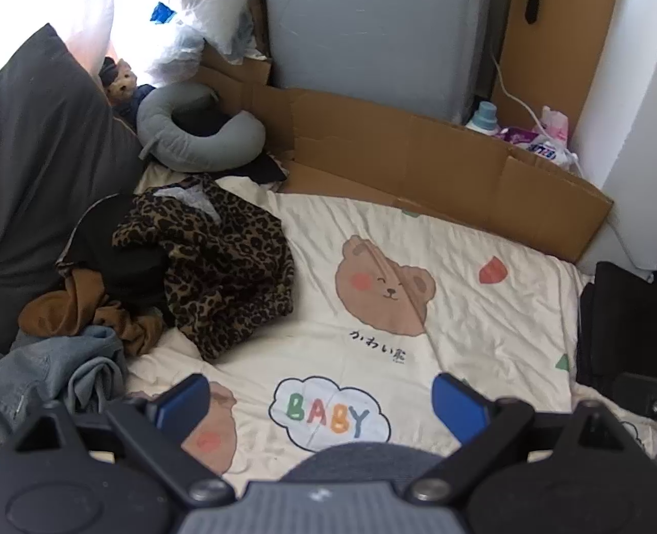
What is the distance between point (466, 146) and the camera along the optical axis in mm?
640

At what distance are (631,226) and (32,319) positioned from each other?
1048 mm

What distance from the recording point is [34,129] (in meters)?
0.48

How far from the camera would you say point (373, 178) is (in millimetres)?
836

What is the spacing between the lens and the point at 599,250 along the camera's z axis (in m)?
0.60

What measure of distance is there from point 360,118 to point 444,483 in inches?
30.11

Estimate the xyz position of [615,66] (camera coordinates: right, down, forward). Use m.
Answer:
(0.528, -0.379, 0.483)

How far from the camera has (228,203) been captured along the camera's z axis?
0.68m

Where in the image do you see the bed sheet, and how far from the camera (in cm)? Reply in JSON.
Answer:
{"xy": [477, 317], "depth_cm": 62.5}

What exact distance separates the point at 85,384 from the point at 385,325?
480mm

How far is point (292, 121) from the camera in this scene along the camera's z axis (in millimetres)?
818

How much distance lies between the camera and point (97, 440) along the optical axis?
0.249 ft

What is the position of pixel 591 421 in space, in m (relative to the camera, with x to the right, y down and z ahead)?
(0.069, 0.039, 0.077)

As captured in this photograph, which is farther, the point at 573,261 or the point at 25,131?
the point at 573,261

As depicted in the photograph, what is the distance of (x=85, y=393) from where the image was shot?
0.45m

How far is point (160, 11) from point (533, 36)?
83.4 centimetres

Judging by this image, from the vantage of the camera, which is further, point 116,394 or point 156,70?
point 156,70

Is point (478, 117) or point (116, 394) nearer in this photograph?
point (116, 394)
